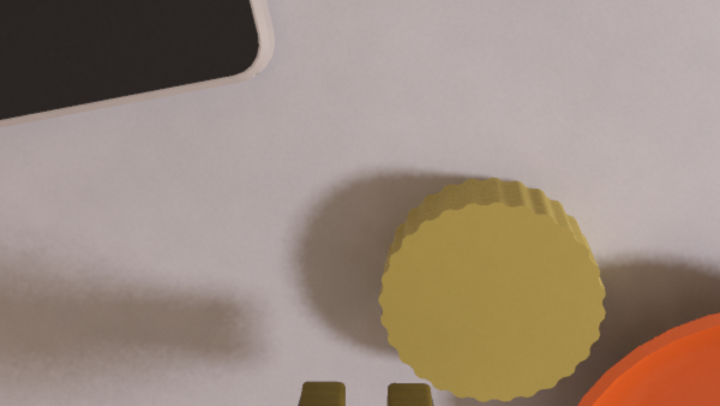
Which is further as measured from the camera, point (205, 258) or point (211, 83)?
point (205, 258)

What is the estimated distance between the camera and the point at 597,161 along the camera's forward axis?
167 mm

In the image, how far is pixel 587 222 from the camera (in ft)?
0.565

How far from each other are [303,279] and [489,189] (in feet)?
0.183

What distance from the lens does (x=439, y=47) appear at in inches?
6.42

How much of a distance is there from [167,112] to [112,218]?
34 millimetres

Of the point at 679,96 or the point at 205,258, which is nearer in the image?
the point at 679,96

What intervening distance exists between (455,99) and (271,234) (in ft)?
0.193

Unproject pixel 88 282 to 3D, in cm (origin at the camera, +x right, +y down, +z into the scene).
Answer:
(-7.5, 2.2, 19.7)

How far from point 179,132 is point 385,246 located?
6.0cm

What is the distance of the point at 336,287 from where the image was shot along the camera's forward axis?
0.187 metres

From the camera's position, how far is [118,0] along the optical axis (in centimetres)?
16.1

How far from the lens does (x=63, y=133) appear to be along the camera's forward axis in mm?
183

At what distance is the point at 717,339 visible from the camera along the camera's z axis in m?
0.170

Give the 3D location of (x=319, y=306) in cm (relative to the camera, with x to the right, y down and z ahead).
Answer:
(-1.1, 2.8, 19.0)

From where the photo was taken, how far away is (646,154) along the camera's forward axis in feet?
0.541

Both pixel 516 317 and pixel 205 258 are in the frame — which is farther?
pixel 205 258
